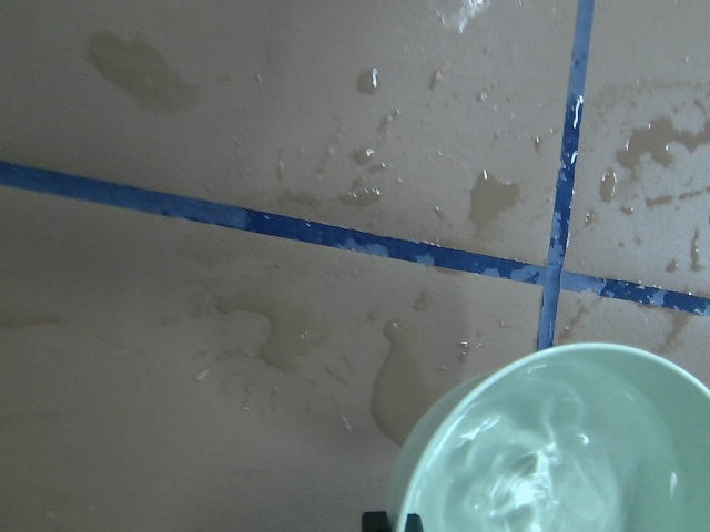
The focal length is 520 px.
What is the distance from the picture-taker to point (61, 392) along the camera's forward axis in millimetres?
219

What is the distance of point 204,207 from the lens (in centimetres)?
23.3

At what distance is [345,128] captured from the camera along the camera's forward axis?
0.816 feet

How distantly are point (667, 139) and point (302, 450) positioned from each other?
0.860ft

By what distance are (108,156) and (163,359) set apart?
9.2 cm

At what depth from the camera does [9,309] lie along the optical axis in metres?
0.214

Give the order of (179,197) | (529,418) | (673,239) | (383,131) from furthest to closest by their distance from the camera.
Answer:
1. (673,239)
2. (383,131)
3. (179,197)
4. (529,418)

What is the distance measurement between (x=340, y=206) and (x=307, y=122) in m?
0.042

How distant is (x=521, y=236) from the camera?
270 millimetres

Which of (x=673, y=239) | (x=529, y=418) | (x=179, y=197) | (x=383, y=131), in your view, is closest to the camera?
(x=529, y=418)

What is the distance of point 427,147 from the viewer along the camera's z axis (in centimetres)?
25.8

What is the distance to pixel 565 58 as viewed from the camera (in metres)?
0.277

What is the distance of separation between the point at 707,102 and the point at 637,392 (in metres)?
0.202

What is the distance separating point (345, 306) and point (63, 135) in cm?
14.4

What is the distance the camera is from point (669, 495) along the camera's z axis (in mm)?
201

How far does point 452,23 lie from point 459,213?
0.096 meters

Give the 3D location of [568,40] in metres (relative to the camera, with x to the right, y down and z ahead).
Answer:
(0.115, -0.123, 0.277)

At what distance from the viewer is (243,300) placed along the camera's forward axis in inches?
9.32

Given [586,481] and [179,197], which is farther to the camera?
[179,197]

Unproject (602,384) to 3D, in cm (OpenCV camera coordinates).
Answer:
(9.6, 4.5, 19.9)

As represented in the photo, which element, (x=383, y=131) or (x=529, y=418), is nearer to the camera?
(x=529, y=418)

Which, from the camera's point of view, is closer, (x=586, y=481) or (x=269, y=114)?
(x=586, y=481)

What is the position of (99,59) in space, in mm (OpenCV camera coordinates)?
(-111, -91, 223)
